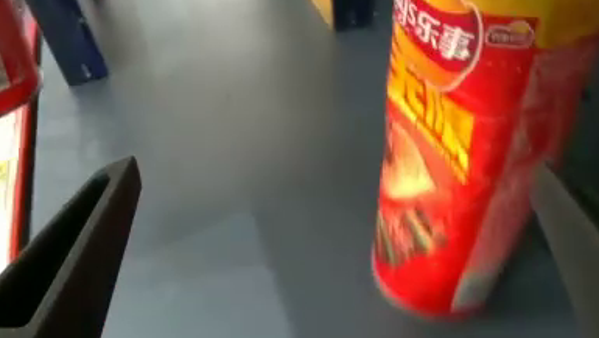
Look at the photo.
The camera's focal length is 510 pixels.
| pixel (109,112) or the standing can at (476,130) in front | standing can at (476,130) |
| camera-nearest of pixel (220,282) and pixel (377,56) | pixel (220,282) |
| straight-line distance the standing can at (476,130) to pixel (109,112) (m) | 0.314 |
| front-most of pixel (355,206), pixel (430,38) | pixel (430,38) |
